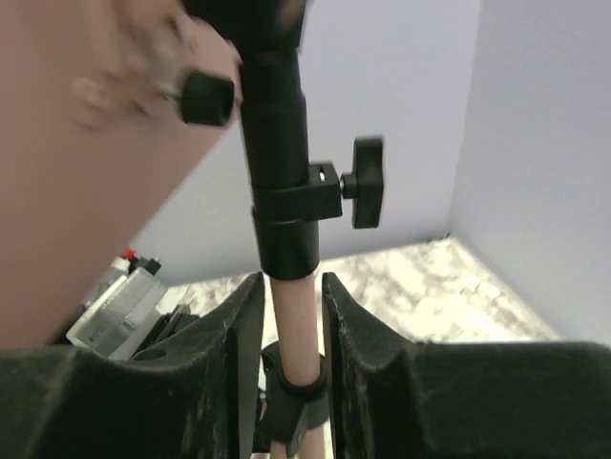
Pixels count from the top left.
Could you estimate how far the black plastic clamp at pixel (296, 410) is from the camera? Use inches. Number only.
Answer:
7.5
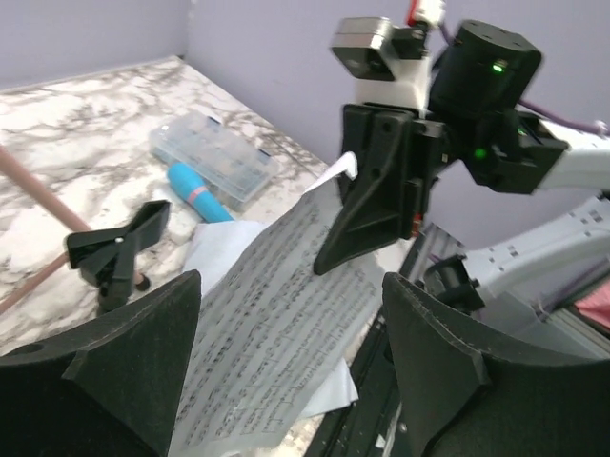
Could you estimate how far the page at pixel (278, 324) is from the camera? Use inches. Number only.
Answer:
11.2
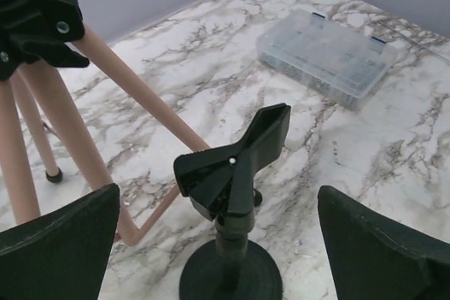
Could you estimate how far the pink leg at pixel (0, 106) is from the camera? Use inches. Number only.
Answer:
6.3
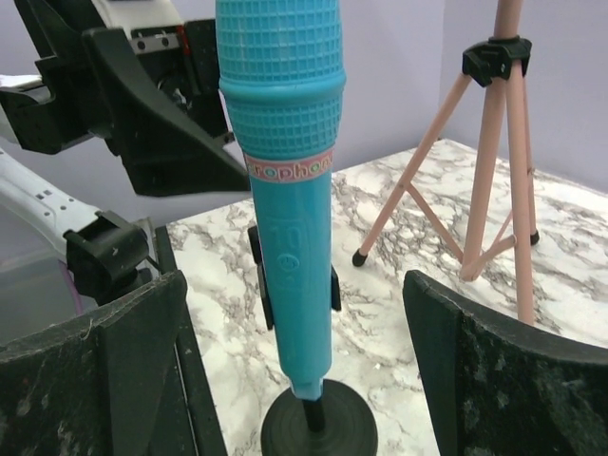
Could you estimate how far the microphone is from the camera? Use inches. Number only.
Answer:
4.3
